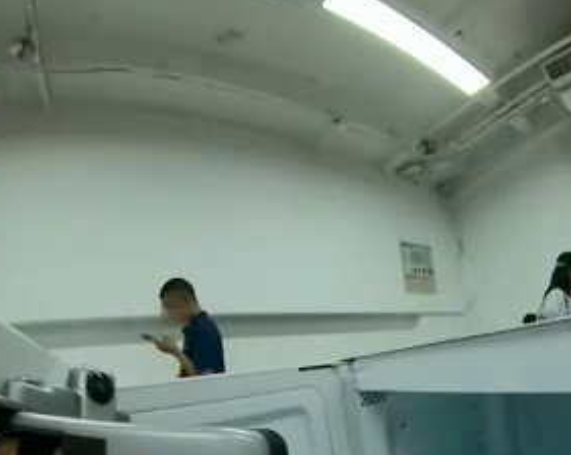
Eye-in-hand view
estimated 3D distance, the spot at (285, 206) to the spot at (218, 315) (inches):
43.4
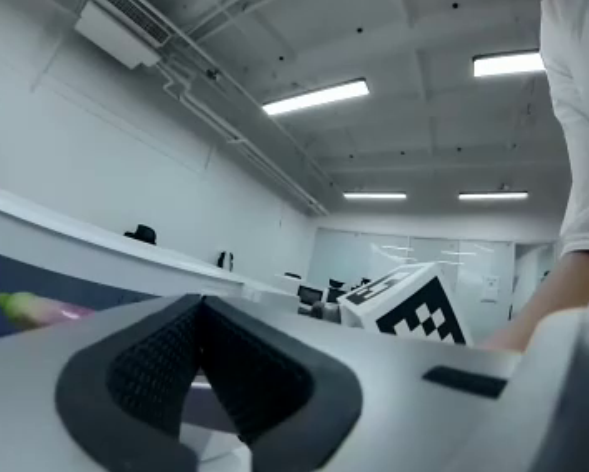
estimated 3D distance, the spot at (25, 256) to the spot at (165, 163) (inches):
138.5
